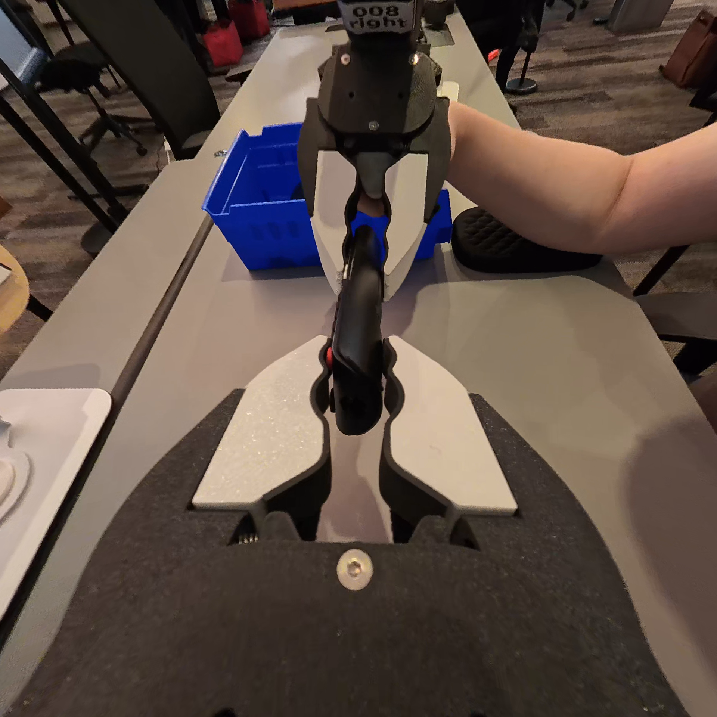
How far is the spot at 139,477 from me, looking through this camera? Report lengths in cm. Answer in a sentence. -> The camera is separated from the spot at 139,477 by 28.8 centimeters.
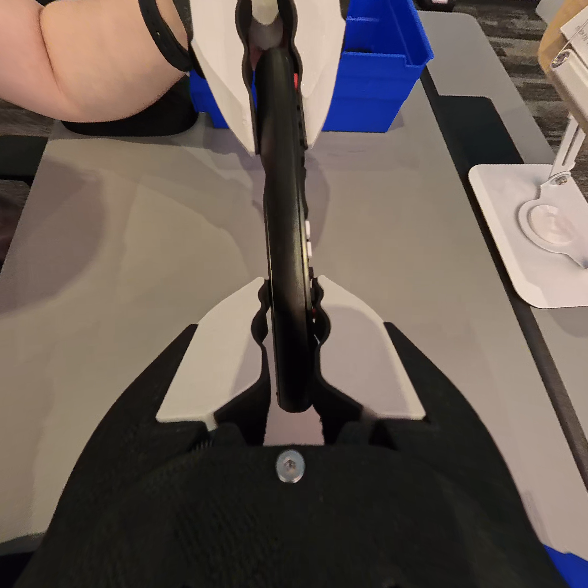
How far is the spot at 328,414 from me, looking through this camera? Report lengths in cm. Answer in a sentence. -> The camera is separated from the spot at 328,414 by 7.3 centimeters.
